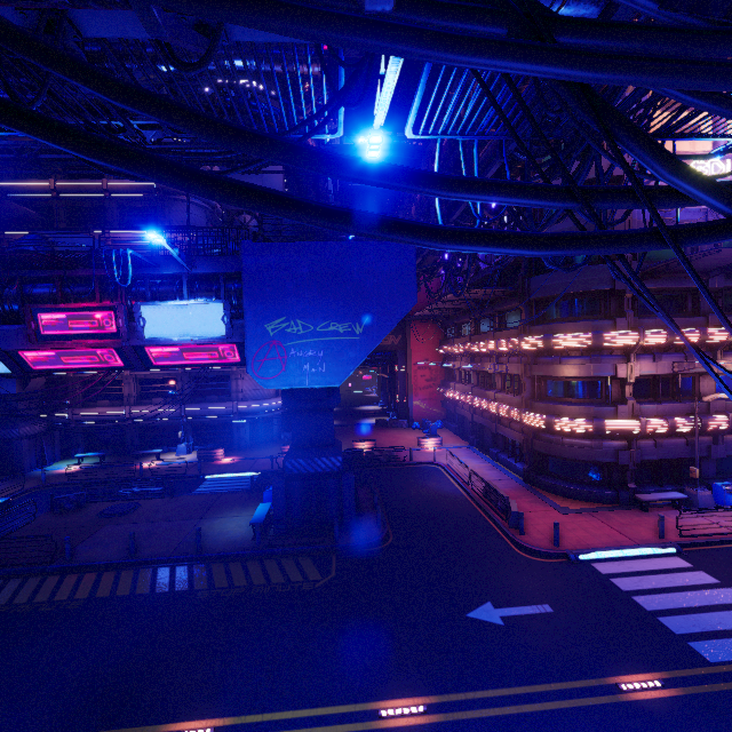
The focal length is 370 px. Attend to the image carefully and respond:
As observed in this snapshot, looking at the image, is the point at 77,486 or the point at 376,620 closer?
the point at 376,620

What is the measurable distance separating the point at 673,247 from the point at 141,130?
25865mm

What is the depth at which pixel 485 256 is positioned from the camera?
31016 mm

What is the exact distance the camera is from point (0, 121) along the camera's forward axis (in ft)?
6.48

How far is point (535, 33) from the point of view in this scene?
2.14 metres

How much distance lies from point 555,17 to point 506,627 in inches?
569

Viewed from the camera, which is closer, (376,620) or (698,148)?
(376,620)

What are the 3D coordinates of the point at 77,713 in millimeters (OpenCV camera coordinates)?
(-7323, 8803, 9281)

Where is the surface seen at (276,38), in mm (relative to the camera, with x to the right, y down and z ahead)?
(-987, -3602, 4023)

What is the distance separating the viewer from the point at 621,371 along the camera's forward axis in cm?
1962

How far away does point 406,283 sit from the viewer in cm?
1570

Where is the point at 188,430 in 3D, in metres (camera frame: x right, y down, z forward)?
(-17.19, 6.25, 35.38)

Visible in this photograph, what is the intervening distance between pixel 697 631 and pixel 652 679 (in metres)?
3.02

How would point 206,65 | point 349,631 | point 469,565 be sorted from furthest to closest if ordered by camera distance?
point 469,565 > point 349,631 > point 206,65

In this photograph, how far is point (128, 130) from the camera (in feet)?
19.6

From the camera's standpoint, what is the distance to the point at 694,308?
67.3 ft

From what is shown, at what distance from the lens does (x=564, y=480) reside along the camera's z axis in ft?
71.1

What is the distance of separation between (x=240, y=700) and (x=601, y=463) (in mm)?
20105

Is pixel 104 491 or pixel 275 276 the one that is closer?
pixel 275 276

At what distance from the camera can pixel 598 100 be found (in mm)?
2174

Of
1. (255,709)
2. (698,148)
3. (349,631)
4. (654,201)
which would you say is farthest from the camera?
(698,148)

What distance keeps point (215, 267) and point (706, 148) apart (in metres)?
24.2

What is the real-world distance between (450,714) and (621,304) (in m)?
20.0
